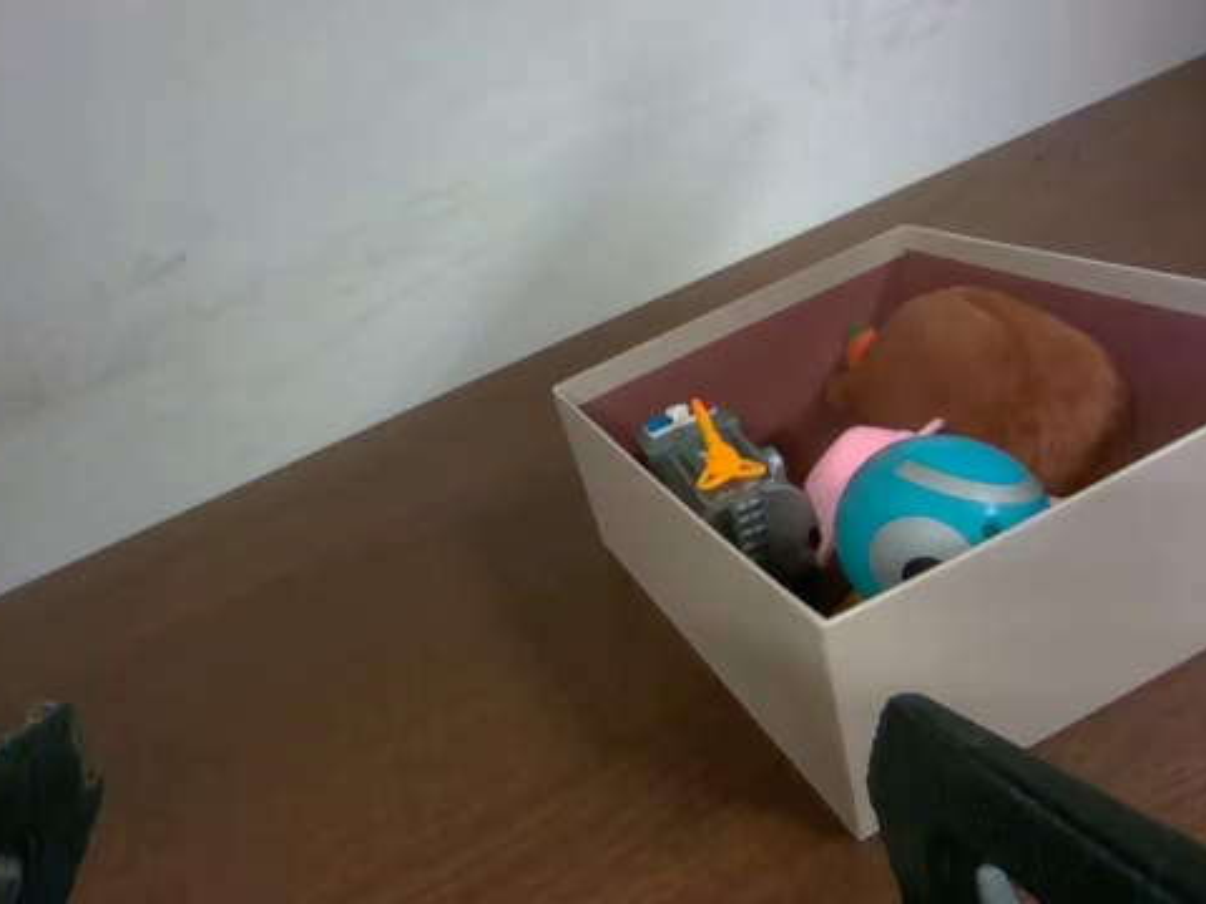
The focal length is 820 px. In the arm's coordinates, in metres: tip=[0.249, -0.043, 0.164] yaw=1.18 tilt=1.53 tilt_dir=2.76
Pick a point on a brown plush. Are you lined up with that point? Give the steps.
Brown plush: at (976, 362)
Going straight down, the gripper lands: below the picture
Gap right in the picture ≈ 0.160 m
Gap up in the picture ≈ 0.215 m
Picture right, in the arm's axes = (cos(yaw), sin(yaw)) = (cos(1.18), sin(1.18)) = (0.381, 0.925)
Picture up, in the arm's axes = (-sin(yaw), cos(yaw)) = (-0.925, 0.381)
Move = gap right × picture right + gap up × picture up = 0.160 × (0.381, 0.925) + 0.215 × (-0.925, 0.381) = (-0.138, 0.230) m
Goal = tip + move = (0.249, -0.043) + (-0.138, 0.230) = (0.111, 0.187) m
Distance to move = √((-0.138)² + 0.230²) = 0.268 m
Lined up (within 0.02 m)? 0.268 ≥ 0.02, so no
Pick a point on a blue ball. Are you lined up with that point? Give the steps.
Blue ball: at (943, 490)
Going straight down, the gripper lands: below the picture
Gap right in the picture ≈ 0.112 m
Gap up in the picture ≈ 0.140 m
Picture right, in the arm's axes = (cos(yaw), sin(yaw)) = (cos(1.18), sin(1.18)) = (0.381, 0.925)
Picture up, in the arm's axes = (-sin(yaw), cos(yaw)) = (-0.925, 0.381)
Move = gap right × picture right + gap up × picture up = 0.112 × (0.381, 0.925) + 0.140 × (-0.925, 0.381) = (-0.087, 0.157) m
Goal = tip + move = (0.249, -0.043) + (-0.087, 0.157) = (0.162, 0.114) m
Distance to move = √((-0.087)² + 0.157²) = 0.179 m
Lined up (within 0.02 m)? 0.179 ≥ 0.02, so no
